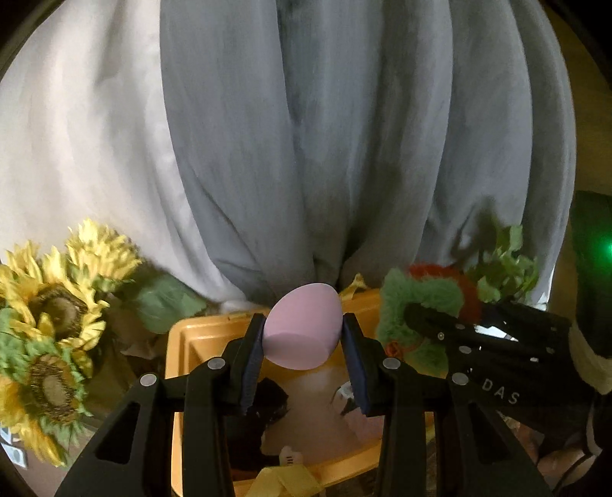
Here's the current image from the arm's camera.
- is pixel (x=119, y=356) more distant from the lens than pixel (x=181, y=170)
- Nope
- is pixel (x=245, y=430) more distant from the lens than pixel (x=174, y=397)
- Yep
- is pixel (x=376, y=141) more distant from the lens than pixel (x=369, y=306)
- Nope
